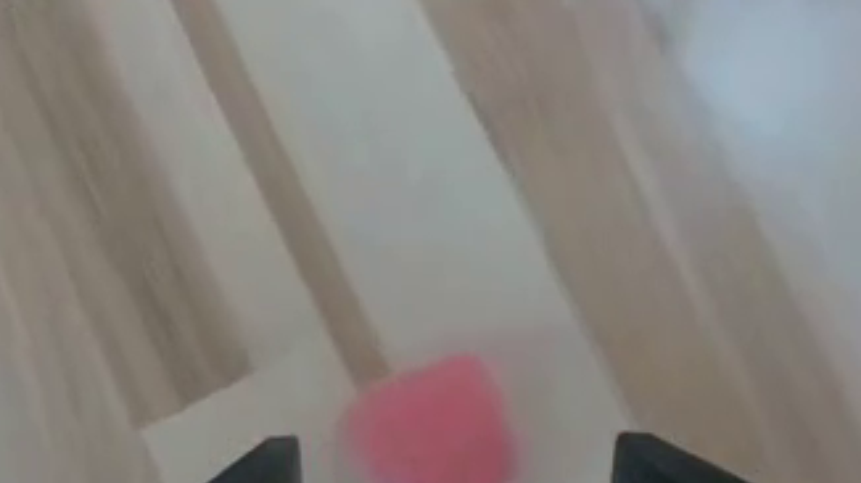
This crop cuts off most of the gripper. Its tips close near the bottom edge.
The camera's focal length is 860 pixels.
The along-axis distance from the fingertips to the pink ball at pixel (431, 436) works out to 3.5cm.
